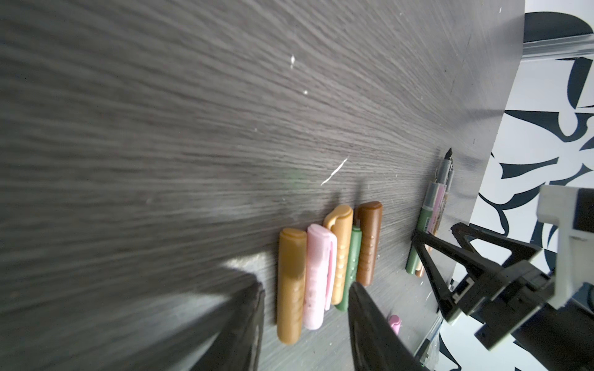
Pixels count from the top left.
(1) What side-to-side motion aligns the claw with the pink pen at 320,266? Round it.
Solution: 0.01 metres to the right
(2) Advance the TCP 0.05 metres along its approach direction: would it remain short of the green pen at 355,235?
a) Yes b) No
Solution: b
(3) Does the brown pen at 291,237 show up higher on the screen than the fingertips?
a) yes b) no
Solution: a
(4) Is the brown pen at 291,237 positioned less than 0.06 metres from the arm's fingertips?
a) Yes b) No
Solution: a
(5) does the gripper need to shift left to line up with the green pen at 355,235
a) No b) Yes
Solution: a
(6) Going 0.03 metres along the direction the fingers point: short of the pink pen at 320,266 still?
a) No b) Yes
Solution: a
